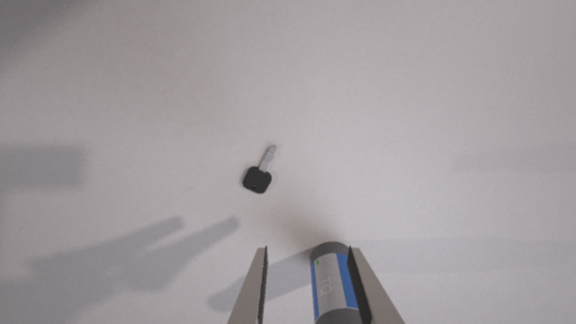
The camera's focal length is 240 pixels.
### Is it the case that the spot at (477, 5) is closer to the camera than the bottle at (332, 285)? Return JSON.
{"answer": true}

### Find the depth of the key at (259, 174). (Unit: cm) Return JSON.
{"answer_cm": 19.9}

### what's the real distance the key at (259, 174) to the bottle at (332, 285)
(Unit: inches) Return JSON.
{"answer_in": 4.2}

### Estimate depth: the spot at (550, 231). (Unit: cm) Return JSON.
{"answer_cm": 22.0}

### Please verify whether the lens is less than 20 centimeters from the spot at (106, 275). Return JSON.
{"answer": false}

